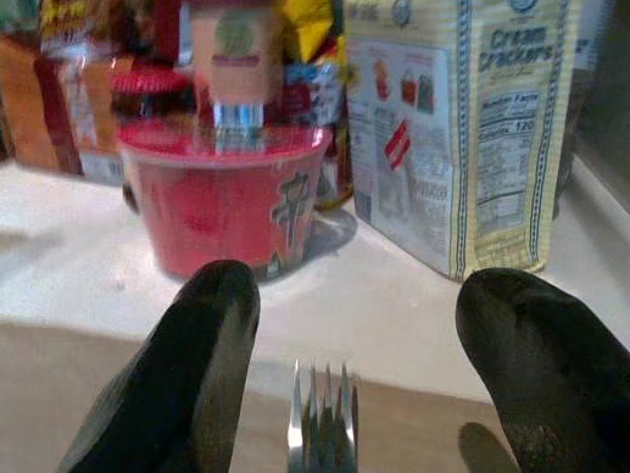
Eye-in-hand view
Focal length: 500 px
<question>Let me know the depth of the surface at (x=295, y=434). Answer in a sentence.</question>
<answer>It's 19.5 cm away.</answer>
<question>Depth estimate for the surface at (x=269, y=156), please. Answer in a sentence.</question>
<answer>The depth is 26.6 cm.</answer>
<question>Tell me how far it is between the surface at (x=81, y=145) and the surface at (x=590, y=393). Answer in a sentence.</question>
<answer>It's about 48.0 cm.</answer>
<question>The surface at (x=590, y=393): less than 20 cm from camera? Yes or no?</question>
<answer>yes</answer>
<question>How far back from the lens is the surface at (x=127, y=154)? Tell me briefly.</question>
<answer>28.4 cm or so.</answer>
<question>Let me know the depth of the surface at (x=180, y=360). Tell me briefly.</question>
<answer>About 6.7 cm.</answer>
